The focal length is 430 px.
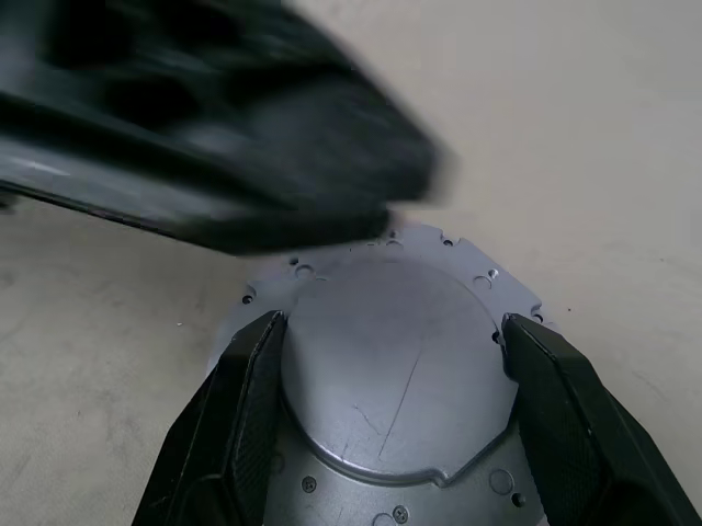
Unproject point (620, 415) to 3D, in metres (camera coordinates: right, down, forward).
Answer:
(0.044, 0.024, 0.068)

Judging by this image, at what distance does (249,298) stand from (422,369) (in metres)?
0.04

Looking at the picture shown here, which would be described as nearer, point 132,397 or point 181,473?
point 181,473

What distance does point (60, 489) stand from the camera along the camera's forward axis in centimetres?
10.0

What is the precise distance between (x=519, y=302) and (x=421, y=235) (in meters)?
0.03

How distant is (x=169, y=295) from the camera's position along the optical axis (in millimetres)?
124

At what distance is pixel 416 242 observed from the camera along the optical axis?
0.12 metres

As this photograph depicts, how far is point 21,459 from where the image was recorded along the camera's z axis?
10.3 centimetres

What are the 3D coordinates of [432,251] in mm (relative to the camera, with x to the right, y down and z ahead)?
(23, -3, 116)

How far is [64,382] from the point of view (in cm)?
11.3

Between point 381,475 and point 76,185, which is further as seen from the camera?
point 381,475

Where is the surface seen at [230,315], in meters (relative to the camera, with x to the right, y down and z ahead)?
(-0.028, 0.013, 0.105)

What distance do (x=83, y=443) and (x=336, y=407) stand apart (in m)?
0.07

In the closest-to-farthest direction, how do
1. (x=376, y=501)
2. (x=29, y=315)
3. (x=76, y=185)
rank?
(x=76, y=185) → (x=376, y=501) → (x=29, y=315)

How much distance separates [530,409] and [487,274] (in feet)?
0.13

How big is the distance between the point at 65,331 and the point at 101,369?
0.02m

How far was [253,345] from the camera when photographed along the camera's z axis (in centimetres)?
8.4

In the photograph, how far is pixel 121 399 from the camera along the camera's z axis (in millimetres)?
113

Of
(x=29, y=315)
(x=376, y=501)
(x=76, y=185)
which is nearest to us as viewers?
(x=76, y=185)

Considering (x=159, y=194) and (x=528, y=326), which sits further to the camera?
(x=528, y=326)

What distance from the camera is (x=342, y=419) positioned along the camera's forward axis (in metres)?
0.09

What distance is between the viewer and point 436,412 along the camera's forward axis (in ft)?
0.29

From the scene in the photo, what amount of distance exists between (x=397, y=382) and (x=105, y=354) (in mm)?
81
